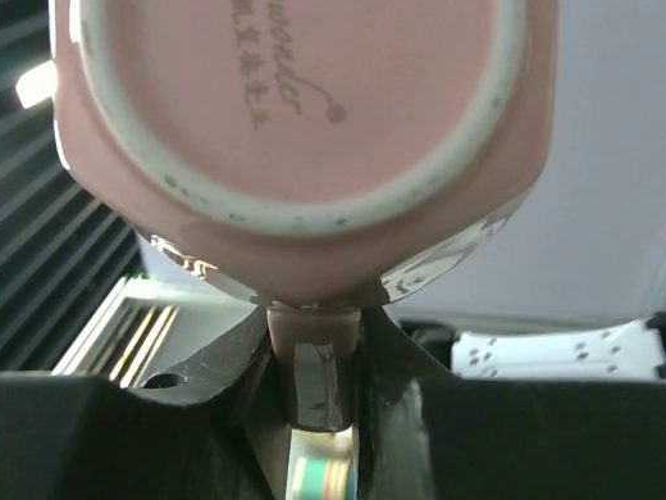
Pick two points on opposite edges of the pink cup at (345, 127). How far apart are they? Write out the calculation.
True size: about 7.1 cm
Opposite edges: (58, 127), (550, 127)
Apparent size = 550 - 58 = 492 px
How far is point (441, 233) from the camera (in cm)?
7.1
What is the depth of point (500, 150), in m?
0.071
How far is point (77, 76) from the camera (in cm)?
6.6
